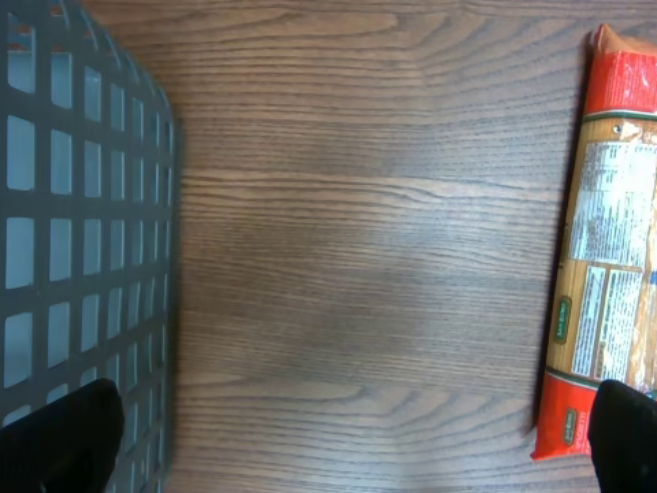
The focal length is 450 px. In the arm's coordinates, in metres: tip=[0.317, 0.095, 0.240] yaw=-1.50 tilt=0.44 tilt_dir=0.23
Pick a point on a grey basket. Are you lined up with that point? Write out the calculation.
Grey basket: pixel (43, 163)
Going straight down, the gripper lands at: (371, 285)
Gap right in the picture: about -0.139 m
Gap up in the picture: about 0.067 m
Picture right, in the arm's axes = (cos(yaw), sin(yaw)) = (cos(-1.50), sin(-1.50)) = (0.071, -0.997)
Picture up, in the arm's axes = (-sin(yaw), cos(yaw)) = (0.997, 0.071)
Move = gap right * picture right + gap up * picture up = -0.139 * (0.071, -0.997) + 0.067 * (0.997, 0.071) = (0.057, 0.143) m
Goal = tip + move = (0.317, 0.095) + (0.057, 0.143) = (0.374, 0.238) m
Length of the move = sqrt(0.057^2 + 0.143^2) = 0.154 m
Lined up (within 0.02 m)? 0.154 >= 0.02, so no
